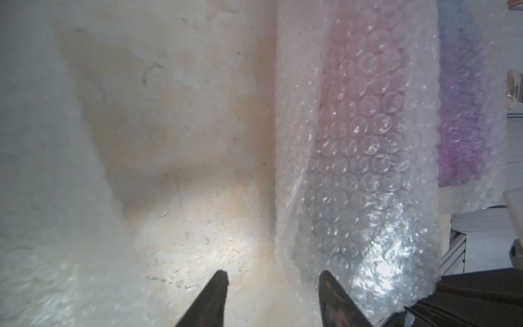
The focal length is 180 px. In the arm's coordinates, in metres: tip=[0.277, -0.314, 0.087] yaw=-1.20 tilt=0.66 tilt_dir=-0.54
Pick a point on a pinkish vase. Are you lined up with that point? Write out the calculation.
Pinkish vase: pixel (357, 85)
Where the gripper would land if lowered straight down: (221, 225)
Error right in the image ≈ 0.046 m
Error up in the image ≈ 0.090 m
Image right, in the arm's axes = (cos(yaw), sin(yaw)) = (cos(-1.20), sin(-1.20)) = (0.362, -0.932)
Image up, in the arm's axes = (-sin(yaw), cos(yaw)) = (0.932, 0.362)
Move = error right × image right + error up × image up = 0.046 × (0.362, -0.932) + 0.090 × (0.932, 0.362) = (0.101, -0.010) m
New position = tip + move = (0.277, -0.314) + (0.101, -0.010) = (0.378, -0.324) m
Length of the move = √(0.101² + (-0.010)²) = 0.101 m
Lined up (within 0.02 m)? 0.101 ≥ 0.02, so no
